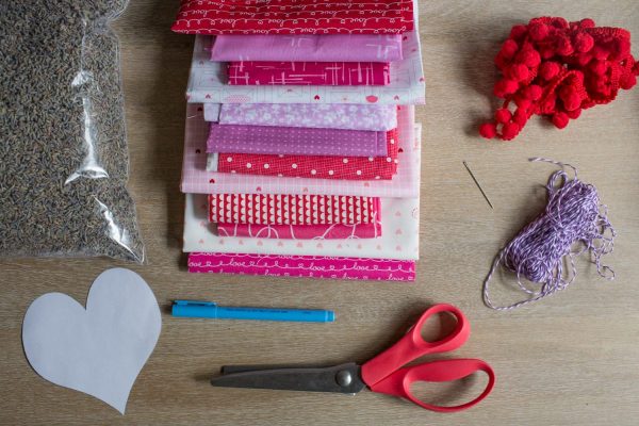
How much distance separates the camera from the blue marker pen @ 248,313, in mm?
About 854 mm.

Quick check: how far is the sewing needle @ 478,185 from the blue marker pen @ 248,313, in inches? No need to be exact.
9 in

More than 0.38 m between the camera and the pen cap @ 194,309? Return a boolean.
True

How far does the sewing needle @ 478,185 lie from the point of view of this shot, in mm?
865 mm.

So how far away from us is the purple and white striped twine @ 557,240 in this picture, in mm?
The depth is 843 mm.

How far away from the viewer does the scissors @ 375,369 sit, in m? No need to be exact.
0.84 m from the camera.

